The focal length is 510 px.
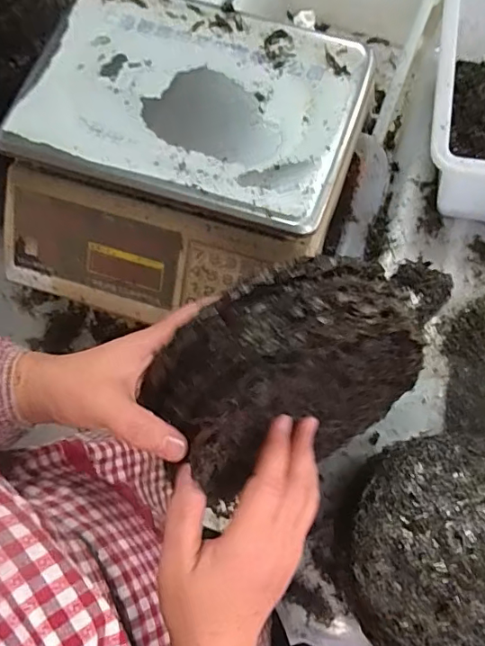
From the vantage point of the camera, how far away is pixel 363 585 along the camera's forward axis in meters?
0.405

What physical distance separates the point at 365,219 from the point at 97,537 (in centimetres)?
45.5

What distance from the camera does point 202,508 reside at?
291 mm

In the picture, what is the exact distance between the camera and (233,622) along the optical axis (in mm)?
281

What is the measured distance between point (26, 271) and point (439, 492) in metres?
0.486

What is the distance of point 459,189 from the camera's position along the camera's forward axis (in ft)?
1.795

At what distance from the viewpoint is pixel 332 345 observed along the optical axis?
277 mm

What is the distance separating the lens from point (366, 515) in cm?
43.5

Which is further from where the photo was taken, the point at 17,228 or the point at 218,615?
the point at 17,228

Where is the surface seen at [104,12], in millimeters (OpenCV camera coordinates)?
(-132, -312, 609)

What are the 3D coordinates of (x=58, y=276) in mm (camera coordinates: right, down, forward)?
(-189, -39, 589)

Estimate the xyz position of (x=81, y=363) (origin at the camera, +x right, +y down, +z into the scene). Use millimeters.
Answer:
(-98, 32, 341)

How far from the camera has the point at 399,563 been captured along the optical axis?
0.406 meters

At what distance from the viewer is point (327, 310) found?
298 mm

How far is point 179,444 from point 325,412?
10.9cm

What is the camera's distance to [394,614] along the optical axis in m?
0.388

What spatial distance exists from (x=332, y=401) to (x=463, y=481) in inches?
7.45

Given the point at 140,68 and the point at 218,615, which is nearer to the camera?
the point at 218,615

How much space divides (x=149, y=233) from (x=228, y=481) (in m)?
0.308

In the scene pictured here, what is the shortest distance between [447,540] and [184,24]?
581 mm
